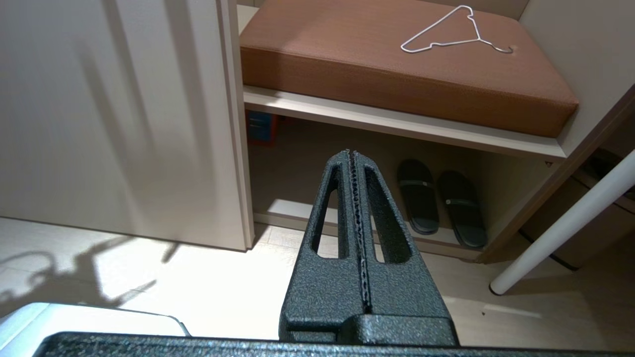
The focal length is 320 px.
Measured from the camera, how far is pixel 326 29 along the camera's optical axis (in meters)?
0.68

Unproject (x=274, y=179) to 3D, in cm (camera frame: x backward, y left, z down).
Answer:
(-98.4, 13.4, 0.0)

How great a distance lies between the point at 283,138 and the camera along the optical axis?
1.10m

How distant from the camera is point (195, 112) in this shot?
55.5 cm

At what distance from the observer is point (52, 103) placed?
0.57 meters

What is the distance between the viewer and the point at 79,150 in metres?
0.65

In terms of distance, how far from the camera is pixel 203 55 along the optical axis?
47.6 centimetres

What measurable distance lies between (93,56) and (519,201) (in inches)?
35.39

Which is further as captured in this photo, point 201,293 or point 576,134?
point 201,293

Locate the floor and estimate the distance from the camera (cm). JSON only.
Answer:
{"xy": [98, 277], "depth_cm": 79.1}

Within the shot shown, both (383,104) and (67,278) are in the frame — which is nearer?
(383,104)

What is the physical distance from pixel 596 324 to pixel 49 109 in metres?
1.33

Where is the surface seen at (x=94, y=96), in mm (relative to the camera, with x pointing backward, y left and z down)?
(-552, 389, -143)

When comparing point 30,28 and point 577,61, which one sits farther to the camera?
point 577,61

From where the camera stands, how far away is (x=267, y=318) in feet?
2.53

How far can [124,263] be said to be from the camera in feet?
2.69

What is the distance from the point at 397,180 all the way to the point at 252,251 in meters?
0.49

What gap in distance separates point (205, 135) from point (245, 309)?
0.44 m
